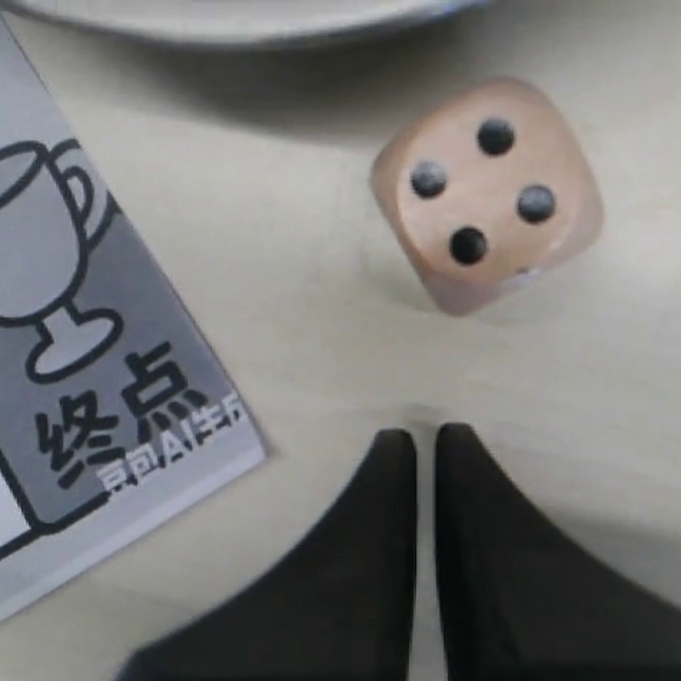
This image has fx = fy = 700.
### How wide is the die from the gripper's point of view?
29 millimeters.

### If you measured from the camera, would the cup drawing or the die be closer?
The die.

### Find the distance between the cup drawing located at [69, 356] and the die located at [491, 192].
90 millimeters.

